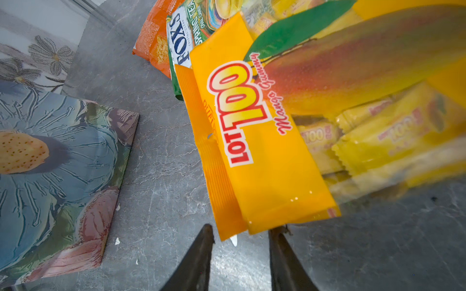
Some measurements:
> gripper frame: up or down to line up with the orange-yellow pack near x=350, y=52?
Move up.
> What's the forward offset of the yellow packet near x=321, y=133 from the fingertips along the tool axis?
0.9 cm ahead.
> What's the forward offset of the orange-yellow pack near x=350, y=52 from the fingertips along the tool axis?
2.9 cm ahead.
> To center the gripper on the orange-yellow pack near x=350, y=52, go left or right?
Hmm, right.
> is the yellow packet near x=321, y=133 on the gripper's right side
yep
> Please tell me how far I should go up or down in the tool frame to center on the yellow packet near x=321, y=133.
Move the gripper 5.5 cm up.
